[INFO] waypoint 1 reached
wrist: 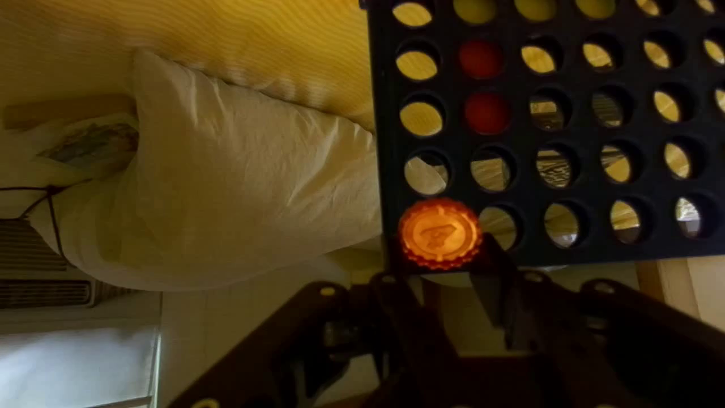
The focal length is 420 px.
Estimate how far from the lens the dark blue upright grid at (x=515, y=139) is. 218mm
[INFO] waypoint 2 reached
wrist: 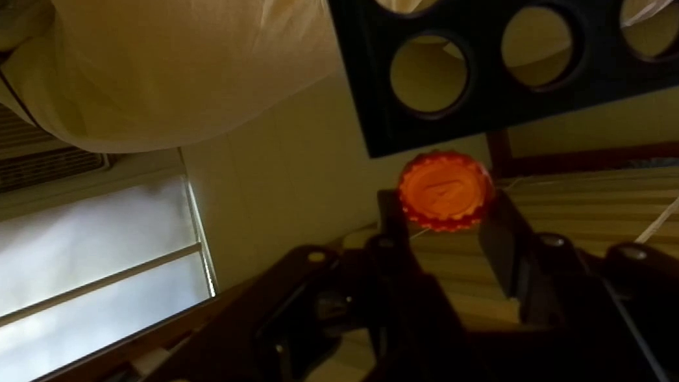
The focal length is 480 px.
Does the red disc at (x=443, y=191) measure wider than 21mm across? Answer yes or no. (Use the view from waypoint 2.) yes
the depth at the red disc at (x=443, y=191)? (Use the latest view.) 158mm
